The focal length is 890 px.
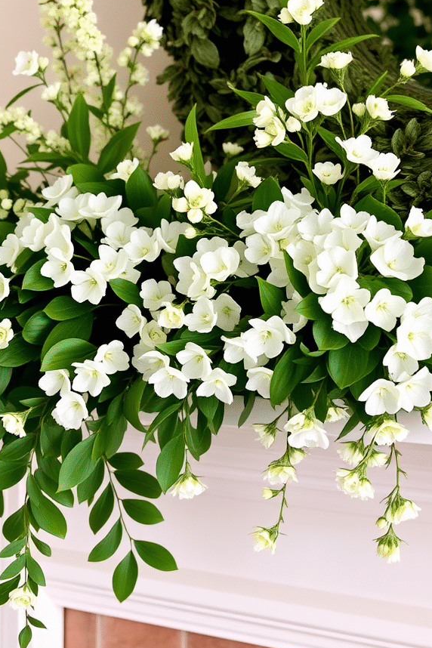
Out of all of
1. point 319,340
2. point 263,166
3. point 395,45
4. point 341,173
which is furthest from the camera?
point 395,45

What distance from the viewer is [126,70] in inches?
44.5

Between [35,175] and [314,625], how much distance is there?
71cm

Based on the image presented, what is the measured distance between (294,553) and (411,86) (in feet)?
1.62

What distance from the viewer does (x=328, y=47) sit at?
0.67m

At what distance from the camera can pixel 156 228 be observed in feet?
2.37

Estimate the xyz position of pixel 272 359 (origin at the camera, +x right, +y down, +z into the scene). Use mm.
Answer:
(42, 27, 662)

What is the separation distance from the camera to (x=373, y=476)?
2.90 feet

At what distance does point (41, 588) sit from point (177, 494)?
0.57 m

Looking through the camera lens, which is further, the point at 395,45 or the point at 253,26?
the point at 395,45

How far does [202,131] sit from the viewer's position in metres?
0.98

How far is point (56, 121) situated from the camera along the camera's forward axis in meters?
1.22

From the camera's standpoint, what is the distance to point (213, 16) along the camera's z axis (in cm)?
91

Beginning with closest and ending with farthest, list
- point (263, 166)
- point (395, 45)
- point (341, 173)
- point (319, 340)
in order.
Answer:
point (319, 340) < point (341, 173) < point (263, 166) < point (395, 45)

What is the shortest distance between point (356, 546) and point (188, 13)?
575 mm

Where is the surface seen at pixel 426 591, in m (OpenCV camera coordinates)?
(0.21, 0.26, 0.87)

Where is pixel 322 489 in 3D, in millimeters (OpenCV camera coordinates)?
(109, 170, 910)

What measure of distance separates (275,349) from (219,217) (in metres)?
0.18

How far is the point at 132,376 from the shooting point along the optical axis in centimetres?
73

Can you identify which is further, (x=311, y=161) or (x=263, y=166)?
(x=263, y=166)

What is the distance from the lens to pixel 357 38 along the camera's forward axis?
63 centimetres

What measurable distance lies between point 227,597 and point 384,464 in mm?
429
